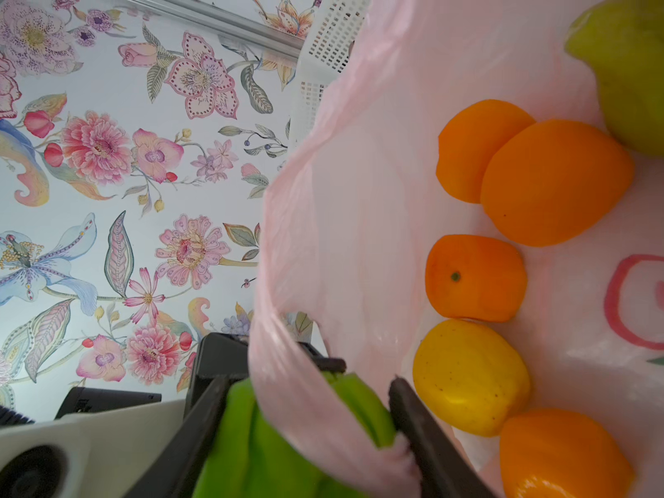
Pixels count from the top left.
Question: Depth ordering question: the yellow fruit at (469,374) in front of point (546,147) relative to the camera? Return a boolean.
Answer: False

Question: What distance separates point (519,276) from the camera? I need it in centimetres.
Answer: 23.2cm, roughly.

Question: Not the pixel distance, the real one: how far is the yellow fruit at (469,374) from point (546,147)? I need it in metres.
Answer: My estimate is 0.146m.

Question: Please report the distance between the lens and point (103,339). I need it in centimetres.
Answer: Roughly 53.7cm from the viewpoint.

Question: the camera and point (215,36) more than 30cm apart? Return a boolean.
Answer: True

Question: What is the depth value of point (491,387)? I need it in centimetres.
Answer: Roughly 20.2cm from the viewpoint.

